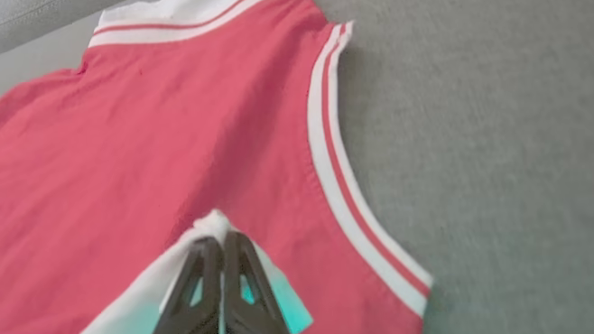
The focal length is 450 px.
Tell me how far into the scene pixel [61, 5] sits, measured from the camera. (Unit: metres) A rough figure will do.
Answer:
0.55
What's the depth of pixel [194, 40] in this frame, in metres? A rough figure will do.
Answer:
0.29
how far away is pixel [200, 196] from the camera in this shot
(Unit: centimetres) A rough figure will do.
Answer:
21
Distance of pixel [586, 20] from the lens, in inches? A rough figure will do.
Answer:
9
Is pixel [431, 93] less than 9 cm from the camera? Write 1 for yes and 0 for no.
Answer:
0
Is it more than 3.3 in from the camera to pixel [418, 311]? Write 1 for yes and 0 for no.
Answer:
1
